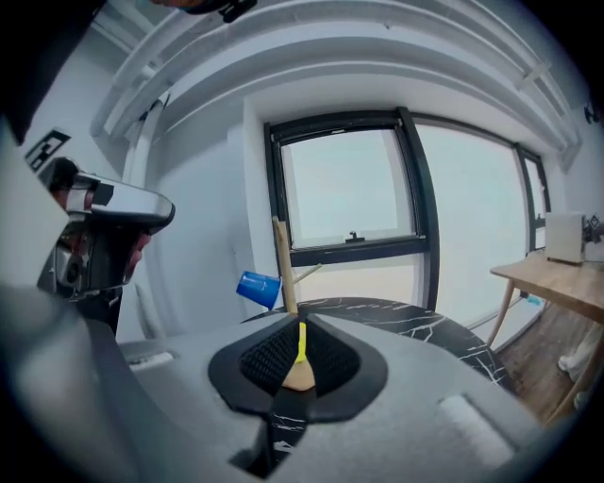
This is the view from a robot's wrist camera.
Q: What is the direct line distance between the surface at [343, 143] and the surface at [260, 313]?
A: 107cm
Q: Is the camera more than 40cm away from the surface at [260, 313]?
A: Yes
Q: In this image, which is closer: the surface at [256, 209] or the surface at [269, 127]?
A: The surface at [256, 209]
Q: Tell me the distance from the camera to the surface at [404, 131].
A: 65cm
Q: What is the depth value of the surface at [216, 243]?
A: 60cm
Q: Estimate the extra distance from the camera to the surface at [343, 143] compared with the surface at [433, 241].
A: 15cm
